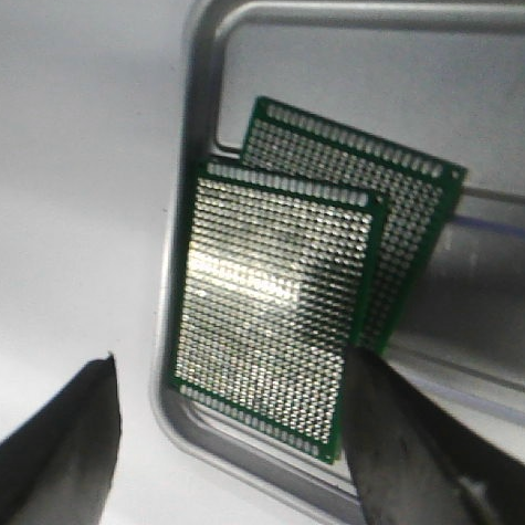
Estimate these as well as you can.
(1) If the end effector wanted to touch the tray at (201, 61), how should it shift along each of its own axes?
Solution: left by 0.9 cm / up by 6.6 cm / forward by 7.4 cm
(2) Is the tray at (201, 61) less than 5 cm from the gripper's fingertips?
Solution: no
